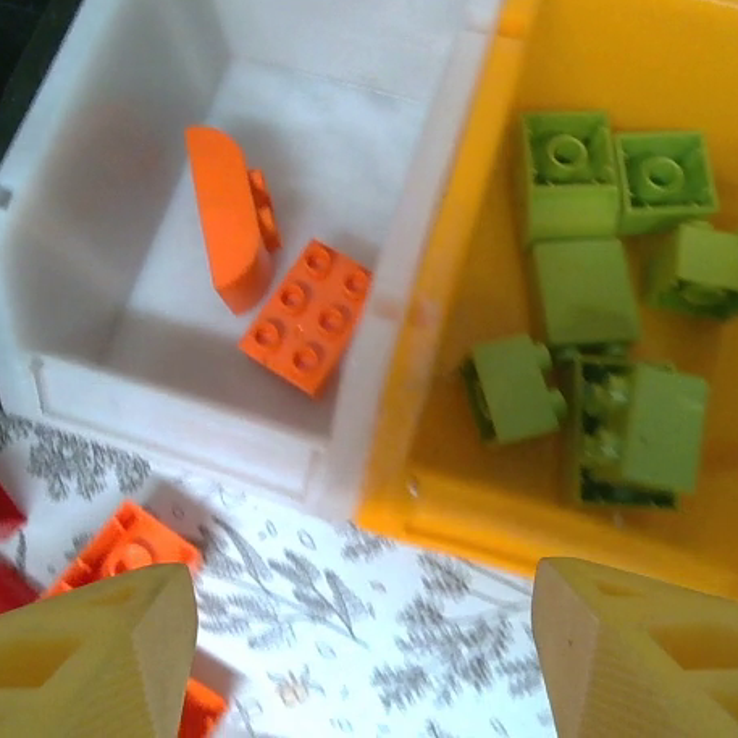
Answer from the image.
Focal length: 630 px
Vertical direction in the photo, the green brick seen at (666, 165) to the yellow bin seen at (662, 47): up.
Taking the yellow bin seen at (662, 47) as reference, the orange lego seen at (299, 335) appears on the left side in the photo.
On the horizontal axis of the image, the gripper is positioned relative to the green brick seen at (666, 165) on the left.
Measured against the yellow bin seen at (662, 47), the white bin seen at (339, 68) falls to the left in the image.
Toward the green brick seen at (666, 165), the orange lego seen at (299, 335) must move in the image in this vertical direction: up.
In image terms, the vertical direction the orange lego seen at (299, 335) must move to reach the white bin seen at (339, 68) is up.
